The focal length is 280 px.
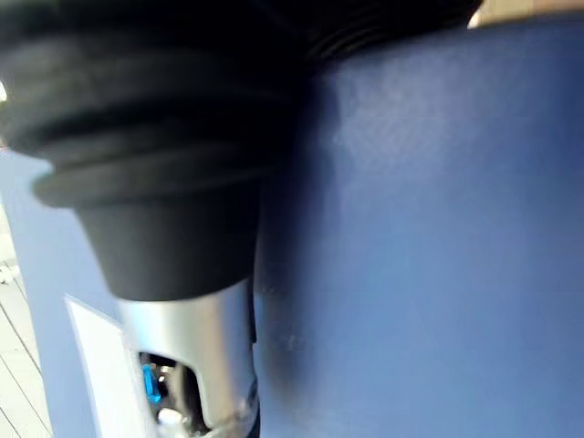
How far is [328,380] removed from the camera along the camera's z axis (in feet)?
0.414

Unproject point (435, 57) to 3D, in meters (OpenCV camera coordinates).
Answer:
(0.047, -0.054, 0.087)

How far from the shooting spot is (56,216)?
0.190 metres

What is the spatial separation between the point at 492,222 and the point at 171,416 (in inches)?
4.58

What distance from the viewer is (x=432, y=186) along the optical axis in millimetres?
94

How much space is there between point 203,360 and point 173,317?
1.7cm

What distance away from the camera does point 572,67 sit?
73mm

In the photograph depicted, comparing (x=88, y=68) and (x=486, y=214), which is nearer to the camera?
(x=88, y=68)

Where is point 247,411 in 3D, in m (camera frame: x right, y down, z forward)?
(-0.013, 0.062, 0.091)

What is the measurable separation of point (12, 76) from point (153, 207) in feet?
0.141

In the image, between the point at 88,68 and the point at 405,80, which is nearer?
the point at 88,68

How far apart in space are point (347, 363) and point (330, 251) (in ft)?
0.174

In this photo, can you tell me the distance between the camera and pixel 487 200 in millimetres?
87

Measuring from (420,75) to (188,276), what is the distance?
9.6 centimetres

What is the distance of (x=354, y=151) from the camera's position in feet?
0.333

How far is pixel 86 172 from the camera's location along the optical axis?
0.201 feet

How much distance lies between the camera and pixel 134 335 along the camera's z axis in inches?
3.07

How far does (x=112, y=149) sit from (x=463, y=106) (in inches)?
4.02

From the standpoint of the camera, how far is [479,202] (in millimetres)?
88

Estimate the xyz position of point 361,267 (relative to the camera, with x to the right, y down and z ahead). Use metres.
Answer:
(0.030, 0.016, 0.107)

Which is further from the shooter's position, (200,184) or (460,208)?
(460,208)
